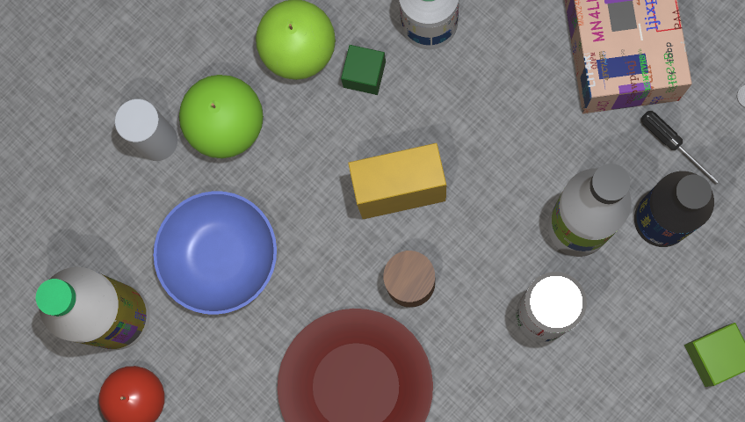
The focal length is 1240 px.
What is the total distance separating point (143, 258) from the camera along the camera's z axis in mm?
1229

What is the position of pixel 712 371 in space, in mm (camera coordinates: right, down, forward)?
(313, 148, 1140)

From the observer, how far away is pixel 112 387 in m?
1.156

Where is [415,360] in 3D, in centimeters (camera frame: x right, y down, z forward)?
(4.1, 14.3, 118.6)

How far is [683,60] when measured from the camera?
1.168 metres

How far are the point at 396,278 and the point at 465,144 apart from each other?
165mm

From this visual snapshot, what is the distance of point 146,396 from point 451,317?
30.0 centimetres

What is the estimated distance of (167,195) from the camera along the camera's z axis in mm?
1239

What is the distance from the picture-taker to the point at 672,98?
121.1 centimetres

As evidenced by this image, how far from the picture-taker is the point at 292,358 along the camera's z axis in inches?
46.89

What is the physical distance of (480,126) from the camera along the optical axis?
123.4 centimetres

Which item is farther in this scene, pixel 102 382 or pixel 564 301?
pixel 102 382

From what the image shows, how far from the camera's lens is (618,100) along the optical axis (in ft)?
3.915

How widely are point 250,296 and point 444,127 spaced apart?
0.255 metres

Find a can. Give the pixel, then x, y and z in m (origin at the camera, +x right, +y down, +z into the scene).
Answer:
(551, 307), at (0.154, 0.083, 1.067)

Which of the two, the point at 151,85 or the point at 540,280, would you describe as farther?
the point at 151,85

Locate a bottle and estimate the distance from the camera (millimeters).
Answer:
(92,309), 1056 millimeters

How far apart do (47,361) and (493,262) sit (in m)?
0.448

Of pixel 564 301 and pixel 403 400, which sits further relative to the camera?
pixel 403 400
